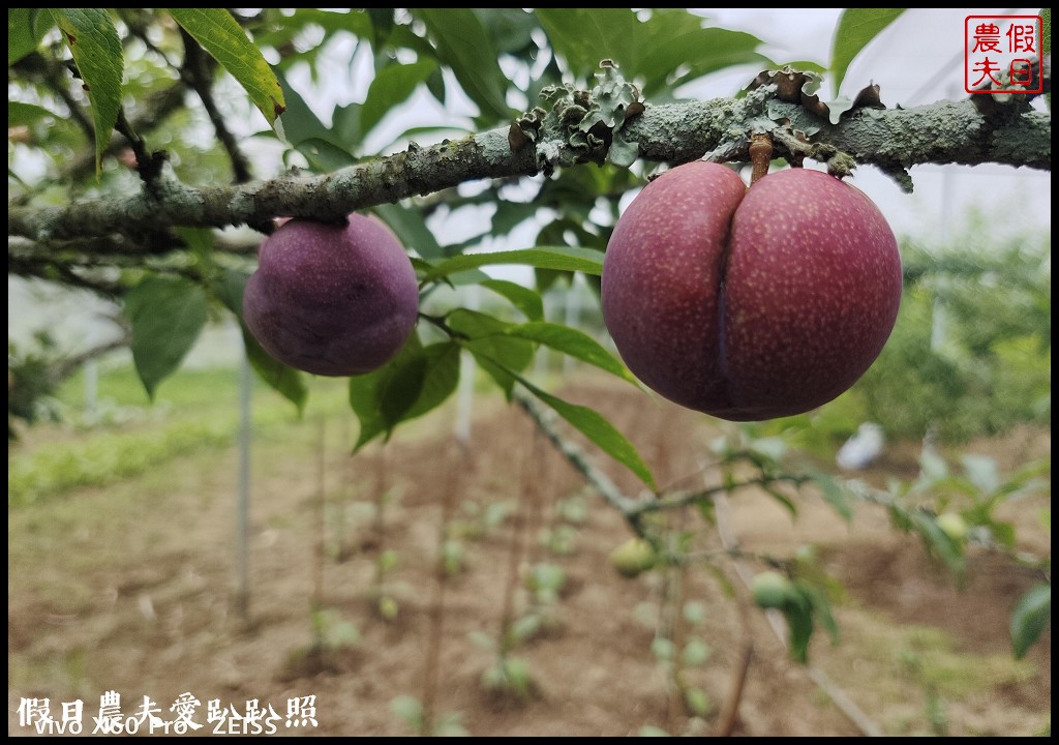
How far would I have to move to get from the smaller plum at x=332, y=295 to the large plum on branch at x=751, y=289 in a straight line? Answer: 10.3 centimetres
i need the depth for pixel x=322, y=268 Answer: 20.4 centimetres
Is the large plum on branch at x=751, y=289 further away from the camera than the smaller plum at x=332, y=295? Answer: no
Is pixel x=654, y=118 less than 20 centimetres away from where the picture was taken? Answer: yes
